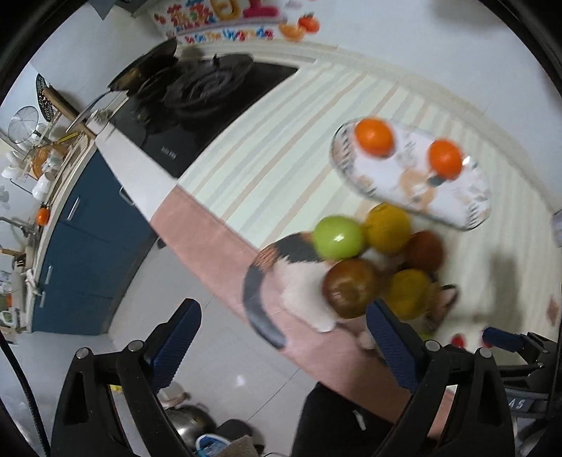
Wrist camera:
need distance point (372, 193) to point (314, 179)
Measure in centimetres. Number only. 9.0
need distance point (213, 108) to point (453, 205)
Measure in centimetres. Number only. 50.5
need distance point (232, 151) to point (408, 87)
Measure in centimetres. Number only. 41.1
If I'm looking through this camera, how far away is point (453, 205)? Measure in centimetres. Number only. 24.8
